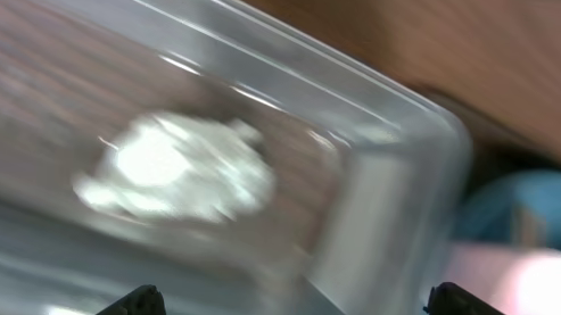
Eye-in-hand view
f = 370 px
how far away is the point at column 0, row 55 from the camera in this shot 21 centimeters.
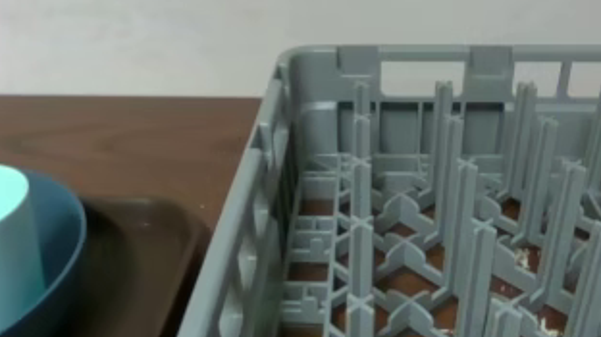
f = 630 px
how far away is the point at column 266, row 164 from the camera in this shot 33 centimeters.
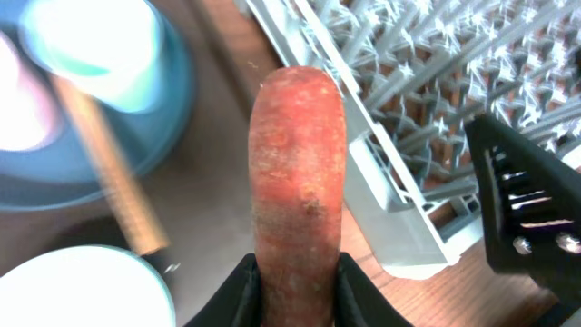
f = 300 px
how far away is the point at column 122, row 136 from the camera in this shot 26 centimeters.
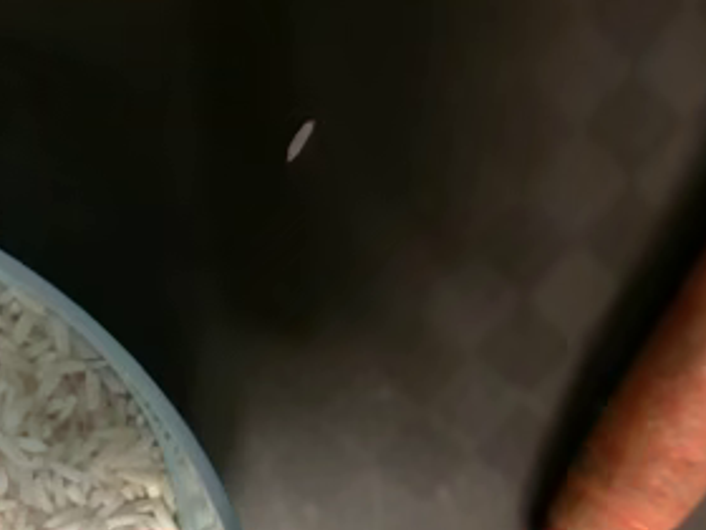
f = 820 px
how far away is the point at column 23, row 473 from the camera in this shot 11 centimeters.
